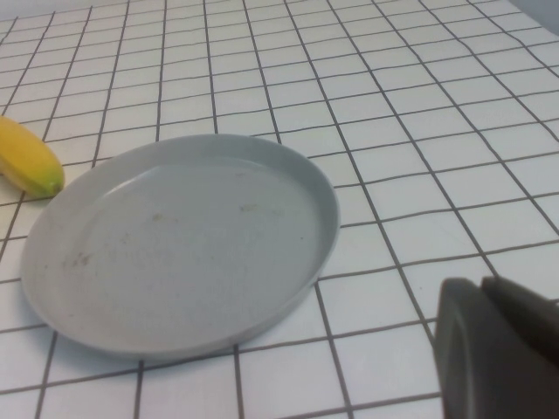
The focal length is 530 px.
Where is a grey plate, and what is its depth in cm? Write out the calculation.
Position in the image: (183, 240)
Edges: (21, 283), (338, 213)
Apparent size = sqrt((338 - 21)**2 + (283 - 213)**2) = 325 px
Actual size ~ 19.0 cm
Depth = focal length * actual size / apparent size = 530 * 19.0 / 325 = 31.0 cm
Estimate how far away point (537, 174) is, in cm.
36.5
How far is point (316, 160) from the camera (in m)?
0.40
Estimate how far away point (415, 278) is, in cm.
30.4
